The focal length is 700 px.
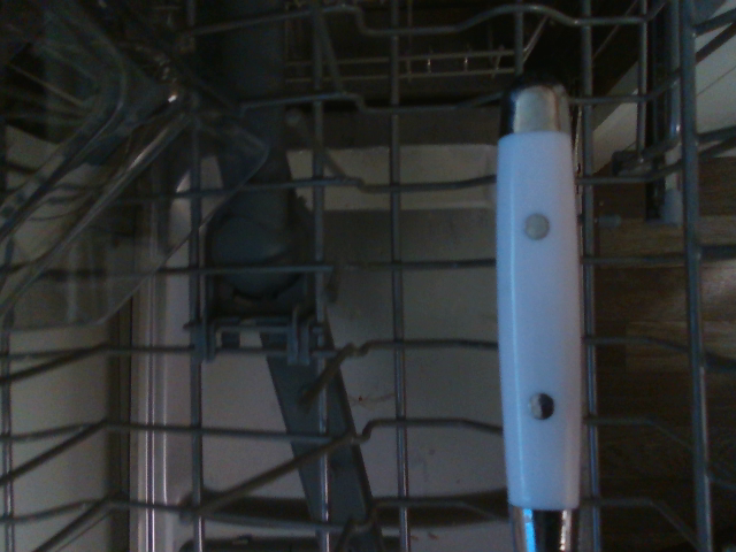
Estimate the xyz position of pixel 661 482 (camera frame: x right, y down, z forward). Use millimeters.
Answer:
(374, 273, 902)

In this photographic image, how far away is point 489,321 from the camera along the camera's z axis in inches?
26.46

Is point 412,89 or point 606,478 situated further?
point 606,478

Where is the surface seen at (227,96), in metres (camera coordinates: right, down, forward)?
(-0.056, -0.068, 0.276)

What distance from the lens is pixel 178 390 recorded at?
63.6 cm

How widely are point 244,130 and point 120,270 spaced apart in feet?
0.23

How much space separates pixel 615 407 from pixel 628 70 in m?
0.50

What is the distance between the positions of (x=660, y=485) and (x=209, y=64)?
837 mm

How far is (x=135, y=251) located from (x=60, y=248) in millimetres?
37

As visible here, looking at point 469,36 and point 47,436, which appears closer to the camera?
point 47,436

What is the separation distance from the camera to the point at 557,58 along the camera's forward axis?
0.61m

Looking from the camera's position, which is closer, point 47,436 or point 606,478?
point 47,436

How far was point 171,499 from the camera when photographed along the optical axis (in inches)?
25.08

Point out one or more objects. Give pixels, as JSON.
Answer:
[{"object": "clear plastic container", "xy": [92, 194]}]

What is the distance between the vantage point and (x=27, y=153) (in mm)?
197

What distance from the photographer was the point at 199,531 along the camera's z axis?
29.6 cm

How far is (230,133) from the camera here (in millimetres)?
250

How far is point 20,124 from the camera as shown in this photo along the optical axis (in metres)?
0.20
